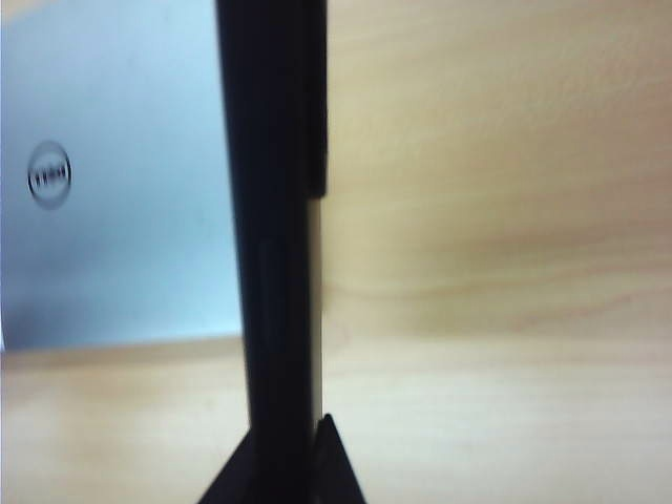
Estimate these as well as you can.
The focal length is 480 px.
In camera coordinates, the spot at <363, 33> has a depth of 24.4 cm.
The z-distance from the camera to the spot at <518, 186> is 21.7 cm.
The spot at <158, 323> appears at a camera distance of 27.6 cm.
